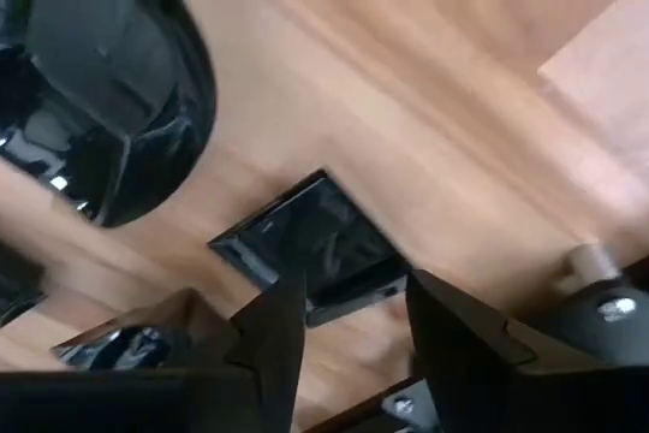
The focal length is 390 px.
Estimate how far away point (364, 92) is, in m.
0.123
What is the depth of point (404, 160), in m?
0.137
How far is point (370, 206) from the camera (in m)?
0.151
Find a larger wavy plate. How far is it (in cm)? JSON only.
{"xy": [113, 108], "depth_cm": 10.6}
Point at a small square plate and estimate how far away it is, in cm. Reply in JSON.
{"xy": [311, 245], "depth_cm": 14.9}
